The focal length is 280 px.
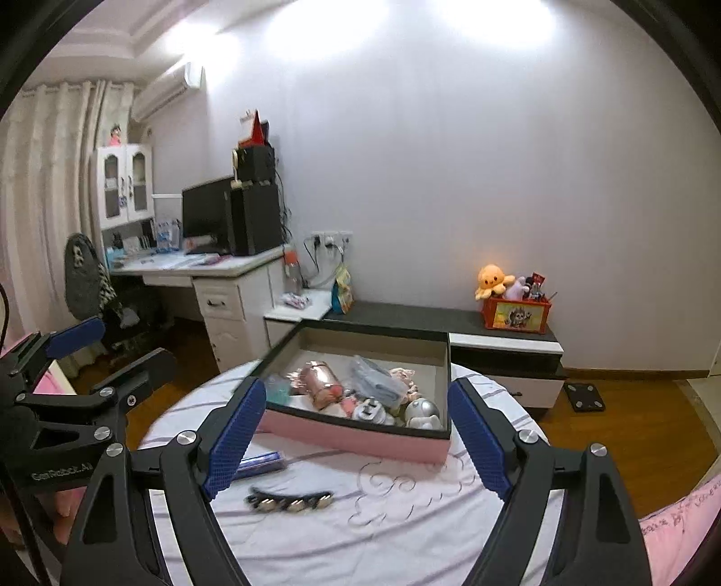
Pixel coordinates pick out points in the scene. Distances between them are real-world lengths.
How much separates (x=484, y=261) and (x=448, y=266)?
0.194m

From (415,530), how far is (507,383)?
1075 millimetres

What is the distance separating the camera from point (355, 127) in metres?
1.208

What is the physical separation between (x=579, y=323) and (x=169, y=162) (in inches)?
120.72

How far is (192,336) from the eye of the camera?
1.991 m

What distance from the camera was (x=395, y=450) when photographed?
0.281 meters

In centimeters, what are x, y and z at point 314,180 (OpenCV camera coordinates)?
(-21.4, -68.8, 137.7)

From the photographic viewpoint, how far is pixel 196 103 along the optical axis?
136.9 centimetres

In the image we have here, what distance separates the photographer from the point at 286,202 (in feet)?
4.820

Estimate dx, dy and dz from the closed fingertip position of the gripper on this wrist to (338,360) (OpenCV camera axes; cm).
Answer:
(-2.9, 5.4, 35.2)

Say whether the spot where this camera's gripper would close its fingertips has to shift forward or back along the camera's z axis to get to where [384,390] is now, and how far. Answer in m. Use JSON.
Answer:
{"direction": "forward", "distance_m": 0.182}

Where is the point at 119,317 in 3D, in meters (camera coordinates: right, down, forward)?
(-1.499, 0.056, 1.297)

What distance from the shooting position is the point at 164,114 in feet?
4.824

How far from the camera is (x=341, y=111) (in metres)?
1.190

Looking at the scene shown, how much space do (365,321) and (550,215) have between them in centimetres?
109.2

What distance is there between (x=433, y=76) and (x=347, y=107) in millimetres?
482

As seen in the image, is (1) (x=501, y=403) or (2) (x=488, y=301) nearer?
(1) (x=501, y=403)

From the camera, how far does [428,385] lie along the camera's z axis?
16.18 inches

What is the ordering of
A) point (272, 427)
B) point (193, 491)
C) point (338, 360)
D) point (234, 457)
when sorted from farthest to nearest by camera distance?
1. point (338, 360)
2. point (272, 427)
3. point (234, 457)
4. point (193, 491)

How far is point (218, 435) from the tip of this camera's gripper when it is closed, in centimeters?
7.2

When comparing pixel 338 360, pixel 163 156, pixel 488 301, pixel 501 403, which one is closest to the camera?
pixel 501 403

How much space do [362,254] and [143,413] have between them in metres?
1.562

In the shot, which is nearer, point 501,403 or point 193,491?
point 193,491

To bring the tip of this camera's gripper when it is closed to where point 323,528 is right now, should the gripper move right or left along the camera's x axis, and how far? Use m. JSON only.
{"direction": "left", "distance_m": 0.031}

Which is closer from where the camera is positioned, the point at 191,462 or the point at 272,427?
the point at 191,462

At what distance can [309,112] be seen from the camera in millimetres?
1233

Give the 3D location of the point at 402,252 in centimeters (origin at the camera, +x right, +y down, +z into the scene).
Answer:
(24.4, -28.7, 139.3)
